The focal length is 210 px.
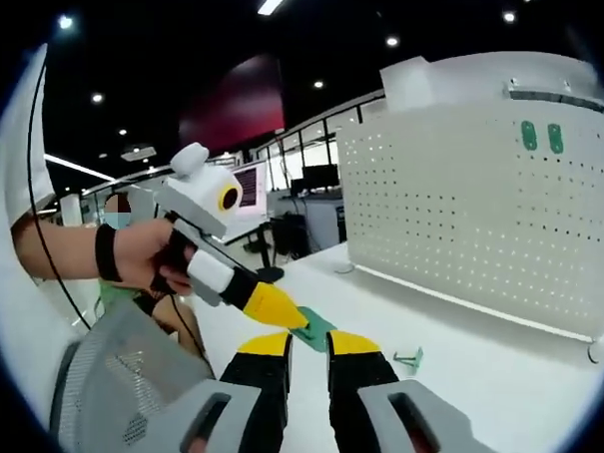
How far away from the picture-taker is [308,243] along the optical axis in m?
2.75

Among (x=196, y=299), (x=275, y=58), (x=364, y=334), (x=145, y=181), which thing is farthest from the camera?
(x=145, y=181)

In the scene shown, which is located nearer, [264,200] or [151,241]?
[151,241]

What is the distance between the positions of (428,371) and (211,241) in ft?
1.04

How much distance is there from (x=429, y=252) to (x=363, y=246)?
0.19 meters

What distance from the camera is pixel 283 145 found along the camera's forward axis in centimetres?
582.8

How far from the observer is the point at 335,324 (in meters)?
0.35

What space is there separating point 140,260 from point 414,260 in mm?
464

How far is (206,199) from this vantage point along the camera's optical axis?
168 mm

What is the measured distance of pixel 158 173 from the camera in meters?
4.67

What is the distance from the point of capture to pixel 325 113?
14.144 ft

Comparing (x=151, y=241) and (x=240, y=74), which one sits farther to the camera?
(x=240, y=74)

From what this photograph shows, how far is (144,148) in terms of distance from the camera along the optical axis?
387.9 centimetres

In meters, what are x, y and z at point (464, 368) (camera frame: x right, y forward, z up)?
(0.224, 0.174, -0.195)

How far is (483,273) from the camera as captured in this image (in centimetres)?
26.5

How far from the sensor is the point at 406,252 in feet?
1.36

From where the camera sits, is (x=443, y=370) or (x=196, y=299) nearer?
(x=443, y=370)

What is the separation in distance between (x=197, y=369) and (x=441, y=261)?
471 millimetres

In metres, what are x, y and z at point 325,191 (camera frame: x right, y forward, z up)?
(0.360, 3.151, 0.537)

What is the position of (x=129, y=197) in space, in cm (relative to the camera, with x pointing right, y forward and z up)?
(-470.9, 428.7, 84.8)

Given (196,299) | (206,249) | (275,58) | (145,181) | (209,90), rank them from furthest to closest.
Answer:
(145,181), (209,90), (275,58), (196,299), (206,249)

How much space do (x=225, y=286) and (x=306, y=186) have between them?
2.89 m

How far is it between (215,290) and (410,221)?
1.264ft
